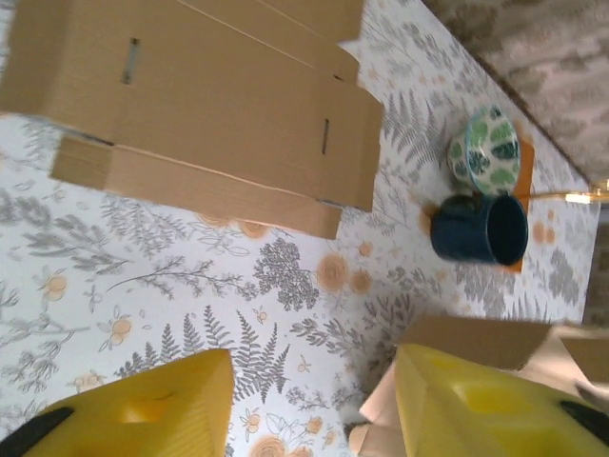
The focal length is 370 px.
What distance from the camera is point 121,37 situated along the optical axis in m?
0.29

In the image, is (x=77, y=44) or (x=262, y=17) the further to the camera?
(x=262, y=17)

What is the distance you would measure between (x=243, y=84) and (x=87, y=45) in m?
0.13

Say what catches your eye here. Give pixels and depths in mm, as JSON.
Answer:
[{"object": "blue mug", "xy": [479, 228], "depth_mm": 428}]

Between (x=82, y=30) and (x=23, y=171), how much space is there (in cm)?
11.3

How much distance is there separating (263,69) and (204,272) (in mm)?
203

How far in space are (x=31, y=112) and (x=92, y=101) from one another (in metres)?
0.04

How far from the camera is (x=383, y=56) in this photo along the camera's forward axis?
18.15 inches

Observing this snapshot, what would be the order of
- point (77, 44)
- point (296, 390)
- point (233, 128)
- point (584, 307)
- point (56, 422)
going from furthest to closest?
1. point (584, 307)
2. point (296, 390)
3. point (233, 128)
4. point (77, 44)
5. point (56, 422)

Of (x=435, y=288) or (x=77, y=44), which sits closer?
(x=77, y=44)

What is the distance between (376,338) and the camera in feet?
1.45

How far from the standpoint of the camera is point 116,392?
7.0cm

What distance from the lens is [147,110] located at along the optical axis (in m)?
0.30

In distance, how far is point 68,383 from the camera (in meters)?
0.28

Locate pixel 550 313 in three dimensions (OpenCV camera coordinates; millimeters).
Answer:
(435, 152, 658)

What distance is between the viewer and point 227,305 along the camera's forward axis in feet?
1.14

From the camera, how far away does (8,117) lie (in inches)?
10.40

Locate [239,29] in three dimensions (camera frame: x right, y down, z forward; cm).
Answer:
(-6.5, -19.0, 34.9)
